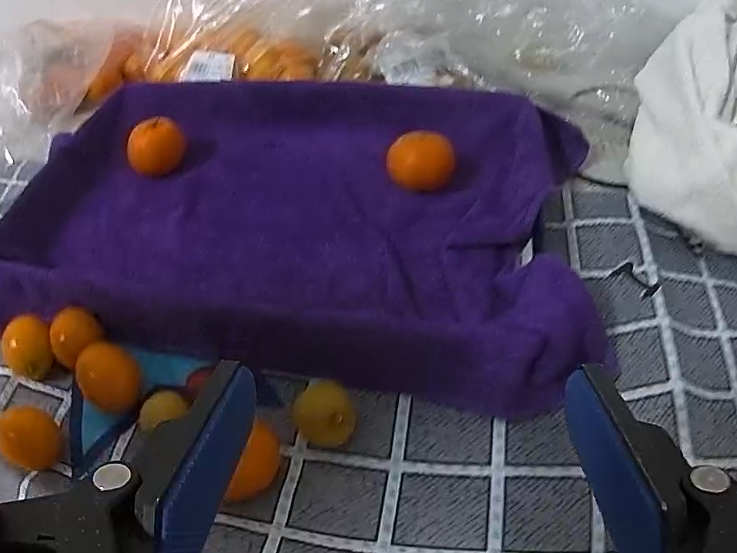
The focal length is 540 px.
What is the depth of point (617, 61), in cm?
41.4
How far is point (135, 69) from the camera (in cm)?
45.6
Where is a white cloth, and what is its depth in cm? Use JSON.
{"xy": [727, 154], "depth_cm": 26.4}
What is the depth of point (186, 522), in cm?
6.9
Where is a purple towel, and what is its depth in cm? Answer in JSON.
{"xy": [294, 250], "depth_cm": 29.7}
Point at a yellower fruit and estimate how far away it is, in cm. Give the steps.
Location: (323, 413)
Opposite edges: (289, 414), (357, 414)
Size in pixels = 357 - 289 = 68 px
Real size ≈ 2.8 cm
Depth = focal length · real size / size in pixels = 540 · 2.8 / 68 = 22.2 cm
